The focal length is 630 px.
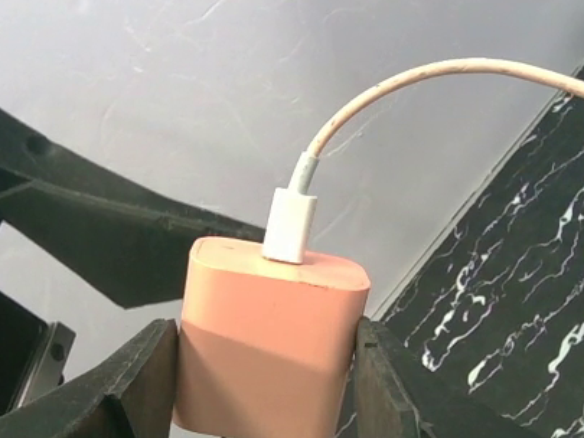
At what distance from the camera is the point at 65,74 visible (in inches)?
21.71

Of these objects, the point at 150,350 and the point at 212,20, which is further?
the point at 212,20

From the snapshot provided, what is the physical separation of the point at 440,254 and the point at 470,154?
143 mm

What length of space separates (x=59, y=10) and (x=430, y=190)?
429 millimetres

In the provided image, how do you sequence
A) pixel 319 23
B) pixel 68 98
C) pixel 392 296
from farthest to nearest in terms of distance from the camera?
pixel 392 296 > pixel 319 23 > pixel 68 98

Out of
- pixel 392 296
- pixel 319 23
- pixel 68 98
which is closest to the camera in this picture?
pixel 68 98

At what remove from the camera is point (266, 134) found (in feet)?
2.087

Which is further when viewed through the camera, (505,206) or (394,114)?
(394,114)

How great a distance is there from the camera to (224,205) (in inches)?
25.16

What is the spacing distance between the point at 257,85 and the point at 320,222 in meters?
0.163

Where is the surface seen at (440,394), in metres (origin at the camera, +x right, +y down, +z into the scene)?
(0.023, 0.027, 0.094)

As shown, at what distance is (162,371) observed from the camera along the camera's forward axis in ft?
0.413

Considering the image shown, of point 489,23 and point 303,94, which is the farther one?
point 489,23

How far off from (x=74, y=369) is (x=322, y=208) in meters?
0.306

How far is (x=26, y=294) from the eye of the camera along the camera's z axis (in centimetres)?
58.5

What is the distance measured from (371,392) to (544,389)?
0.433 metres

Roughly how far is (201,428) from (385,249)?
0.596m

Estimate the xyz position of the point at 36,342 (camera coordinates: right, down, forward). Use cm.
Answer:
(-8.1, 3.9, 19.7)

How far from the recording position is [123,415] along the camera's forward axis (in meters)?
0.095

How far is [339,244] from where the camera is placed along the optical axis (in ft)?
2.305

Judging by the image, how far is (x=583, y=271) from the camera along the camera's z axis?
52.8 cm

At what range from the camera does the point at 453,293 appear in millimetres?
618

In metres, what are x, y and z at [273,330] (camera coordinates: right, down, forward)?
(-0.004, 0.025, 0.141)
